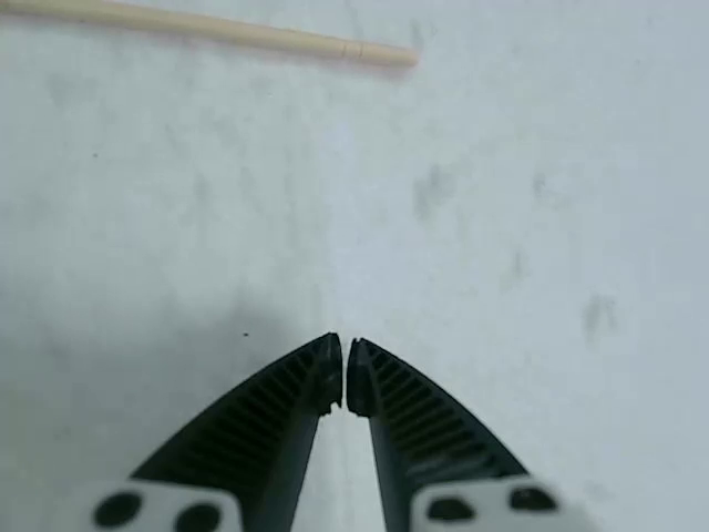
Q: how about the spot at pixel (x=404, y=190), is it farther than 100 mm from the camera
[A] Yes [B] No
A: A
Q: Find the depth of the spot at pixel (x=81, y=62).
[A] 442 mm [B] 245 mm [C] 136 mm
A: C
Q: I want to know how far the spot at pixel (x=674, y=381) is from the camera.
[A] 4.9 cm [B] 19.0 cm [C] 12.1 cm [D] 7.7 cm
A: B
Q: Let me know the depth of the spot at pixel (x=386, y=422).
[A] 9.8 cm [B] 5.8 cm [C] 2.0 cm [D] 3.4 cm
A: A
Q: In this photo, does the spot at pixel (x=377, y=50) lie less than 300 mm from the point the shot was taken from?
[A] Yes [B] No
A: A
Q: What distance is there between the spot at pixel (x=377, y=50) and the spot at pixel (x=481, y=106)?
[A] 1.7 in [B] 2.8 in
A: A
